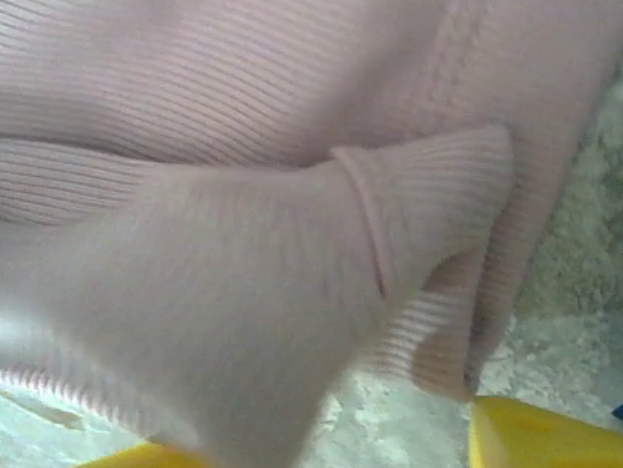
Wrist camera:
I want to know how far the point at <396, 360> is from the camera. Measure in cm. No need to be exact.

That's 10 cm.

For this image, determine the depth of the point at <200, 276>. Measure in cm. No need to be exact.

Somewhere near 8 cm.

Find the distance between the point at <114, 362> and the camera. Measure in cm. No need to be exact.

Close to 8 cm.

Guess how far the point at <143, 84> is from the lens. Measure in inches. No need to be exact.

4 in or so.

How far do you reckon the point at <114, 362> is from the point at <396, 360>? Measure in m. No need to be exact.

Roughly 0.05 m.

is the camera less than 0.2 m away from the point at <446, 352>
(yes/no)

yes

